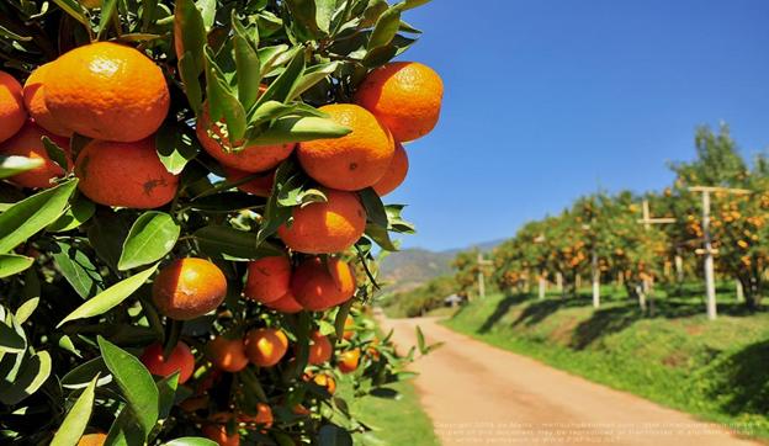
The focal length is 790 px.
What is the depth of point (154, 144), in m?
0.499
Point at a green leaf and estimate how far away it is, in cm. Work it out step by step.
Location: (110, 297)
Edge pixels: (57, 327), (157, 267)
Apparent span = sqrt((157 - 57)**2 + (327 - 267)**2) = 117 px
Real span ~ 7.1 cm
Depth = focal length * real span / apparent span = 790 * 7.1 / 117 = 47.9 cm
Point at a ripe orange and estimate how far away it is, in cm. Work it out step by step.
Location: (107, 93)
Edge pixels: (46, 80), (169, 105)
Apparent span = sqrt((169 - 46)**2 + (105 - 80)**2) = 126 px
Real span ~ 7.2 cm
Depth = focal length * real span / apparent span = 790 * 7.2 / 126 = 45.1 cm
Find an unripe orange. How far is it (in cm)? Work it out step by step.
Location: (189, 288)
Edge pixels: (153, 298), (226, 279)
Apparent span = sqrt((226 - 153)**2 + (298 - 279)**2) = 75 px
Real span ~ 5.1 cm
Depth = focal length * real span / apparent span = 790 * 5.1 / 75 = 53.7 cm
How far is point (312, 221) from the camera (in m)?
0.516
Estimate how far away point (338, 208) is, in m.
0.520
